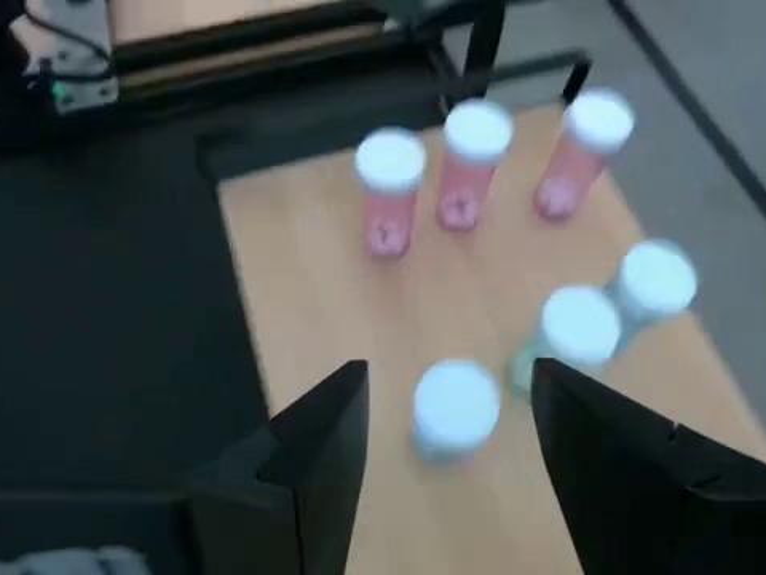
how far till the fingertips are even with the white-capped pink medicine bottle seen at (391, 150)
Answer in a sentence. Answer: Along the tool axis, the white-capped pink medicine bottle seen at (391, 150) sits beyond the tool tip by 0.116 meters.
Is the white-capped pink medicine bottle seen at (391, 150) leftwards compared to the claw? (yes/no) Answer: yes
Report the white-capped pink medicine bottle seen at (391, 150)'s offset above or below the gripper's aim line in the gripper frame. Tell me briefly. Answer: The gripper should go 0.035 meters up.
